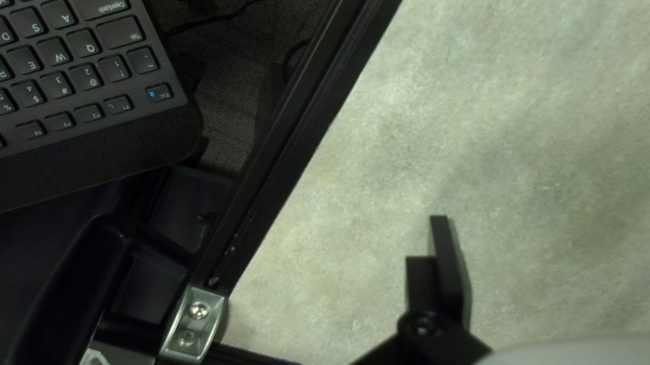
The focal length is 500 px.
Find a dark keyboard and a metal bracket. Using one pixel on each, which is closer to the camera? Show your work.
Dark keyboard: pixel (53, 64), depth: about 31.6 cm
Metal bracket: pixel (191, 329), depth: about 23.9 cm
Depths: 23.9 < 31.6
Closer: metal bracket
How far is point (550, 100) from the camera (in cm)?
21.7
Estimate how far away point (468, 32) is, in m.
0.194
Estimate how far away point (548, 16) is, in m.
0.197
